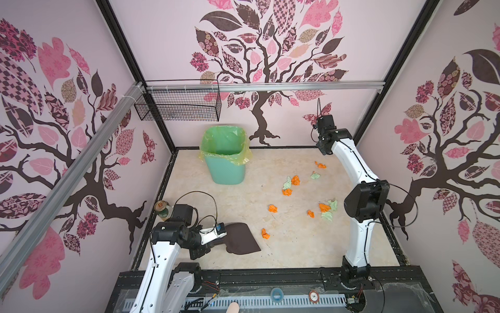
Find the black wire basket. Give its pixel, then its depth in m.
(204, 105), 0.819 m
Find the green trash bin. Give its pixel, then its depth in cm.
(225, 149), 102.9 cm
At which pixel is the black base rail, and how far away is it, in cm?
(411, 289), 73.8 cm
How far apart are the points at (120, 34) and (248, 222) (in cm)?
95.5
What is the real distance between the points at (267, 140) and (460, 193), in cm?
89.1
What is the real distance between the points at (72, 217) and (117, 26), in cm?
70.7
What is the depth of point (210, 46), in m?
0.812
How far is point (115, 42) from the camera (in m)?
0.758
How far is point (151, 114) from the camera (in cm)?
103.6
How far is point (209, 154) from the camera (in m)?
0.841
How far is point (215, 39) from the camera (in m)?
0.791
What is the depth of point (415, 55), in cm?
80.0
